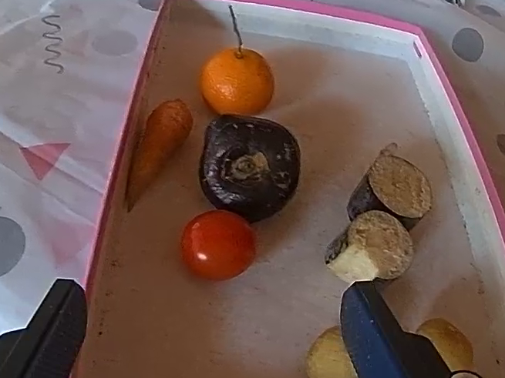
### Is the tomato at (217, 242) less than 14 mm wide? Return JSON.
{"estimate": false}

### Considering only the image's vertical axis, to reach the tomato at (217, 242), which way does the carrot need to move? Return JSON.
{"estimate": "down"}

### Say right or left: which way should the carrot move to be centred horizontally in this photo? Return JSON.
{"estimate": "right"}

